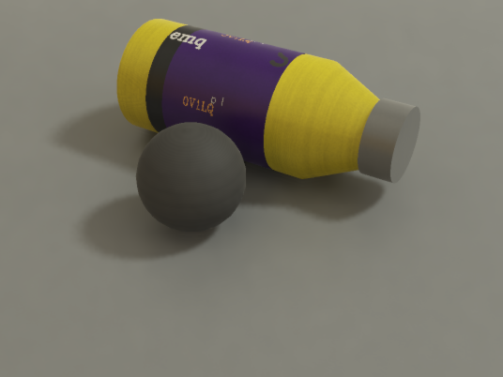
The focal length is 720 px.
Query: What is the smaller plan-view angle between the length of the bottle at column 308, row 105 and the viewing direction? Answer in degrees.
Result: 59
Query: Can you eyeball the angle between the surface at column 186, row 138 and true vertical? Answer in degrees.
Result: 78
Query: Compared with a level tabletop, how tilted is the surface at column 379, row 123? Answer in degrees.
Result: 37
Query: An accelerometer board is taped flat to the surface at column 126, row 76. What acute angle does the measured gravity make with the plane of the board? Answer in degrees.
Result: 23
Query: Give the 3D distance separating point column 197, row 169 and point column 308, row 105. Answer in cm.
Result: 5.0
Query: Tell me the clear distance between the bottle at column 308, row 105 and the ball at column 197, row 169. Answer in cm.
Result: 0.9
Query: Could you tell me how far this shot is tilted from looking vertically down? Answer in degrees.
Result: 54
